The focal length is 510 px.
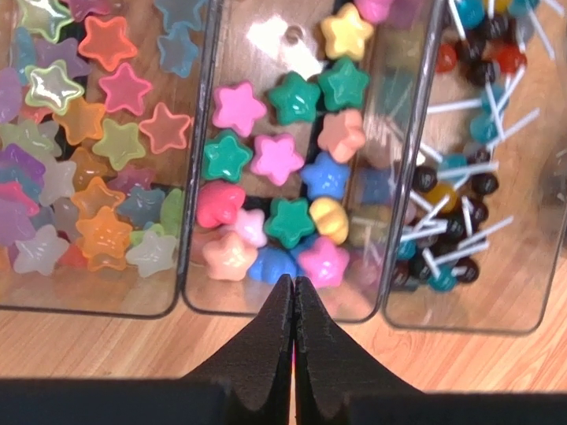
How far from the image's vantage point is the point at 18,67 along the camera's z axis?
0.672 ft

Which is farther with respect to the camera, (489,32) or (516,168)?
(516,168)

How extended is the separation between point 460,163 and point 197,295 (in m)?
0.146

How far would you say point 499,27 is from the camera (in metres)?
0.242

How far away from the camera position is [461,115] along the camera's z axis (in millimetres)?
260

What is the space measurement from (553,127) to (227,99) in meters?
0.177

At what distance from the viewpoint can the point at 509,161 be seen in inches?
10.68

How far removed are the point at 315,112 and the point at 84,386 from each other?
0.217m

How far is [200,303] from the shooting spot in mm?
229

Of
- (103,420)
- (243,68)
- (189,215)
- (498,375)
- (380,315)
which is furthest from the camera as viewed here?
(498,375)

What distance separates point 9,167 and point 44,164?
0.51 inches

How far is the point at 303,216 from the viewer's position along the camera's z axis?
0.239 metres

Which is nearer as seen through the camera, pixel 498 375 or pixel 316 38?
pixel 316 38

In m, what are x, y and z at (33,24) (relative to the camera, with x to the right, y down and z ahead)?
(-0.098, -0.074, 0.203)

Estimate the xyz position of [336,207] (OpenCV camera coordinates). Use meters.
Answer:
(0.025, -0.002, 0.242)

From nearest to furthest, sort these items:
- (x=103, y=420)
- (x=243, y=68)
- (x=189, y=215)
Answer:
(x=103, y=420) < (x=189, y=215) < (x=243, y=68)

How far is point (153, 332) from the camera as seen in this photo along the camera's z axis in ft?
0.813

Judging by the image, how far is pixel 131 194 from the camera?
220 mm

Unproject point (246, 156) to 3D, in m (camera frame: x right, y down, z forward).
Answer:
(-0.016, -0.025, 0.227)

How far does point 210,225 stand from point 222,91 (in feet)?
0.192

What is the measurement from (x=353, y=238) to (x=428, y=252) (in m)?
0.043

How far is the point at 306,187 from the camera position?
0.244m

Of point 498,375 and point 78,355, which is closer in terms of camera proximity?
point 78,355
